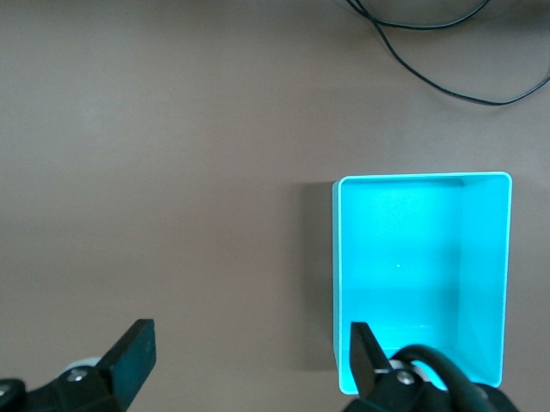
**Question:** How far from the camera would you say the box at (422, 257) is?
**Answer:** It's 55.8cm away.

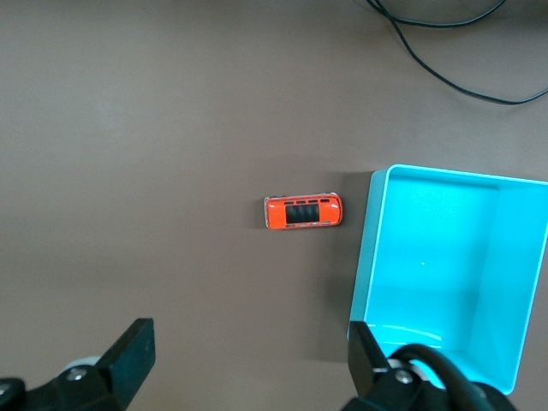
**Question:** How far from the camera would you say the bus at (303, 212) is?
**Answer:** It's 49.9cm away.

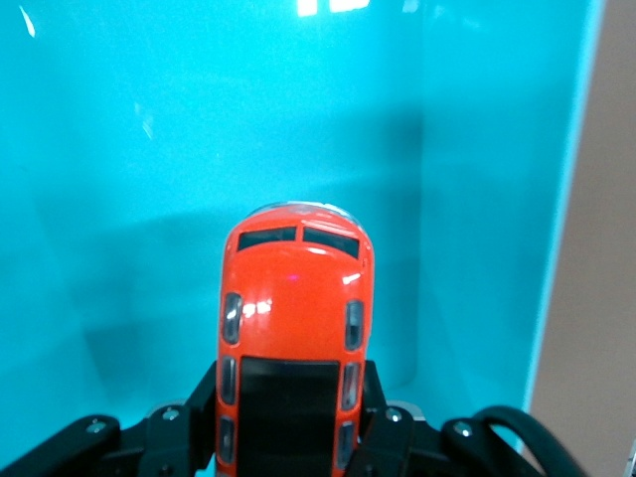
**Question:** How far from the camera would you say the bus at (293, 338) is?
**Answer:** It's 10.9cm away.

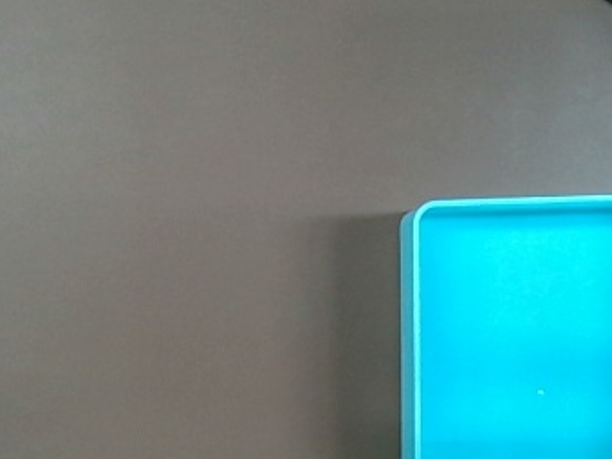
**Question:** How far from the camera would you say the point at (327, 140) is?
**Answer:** It's 54.1cm away.

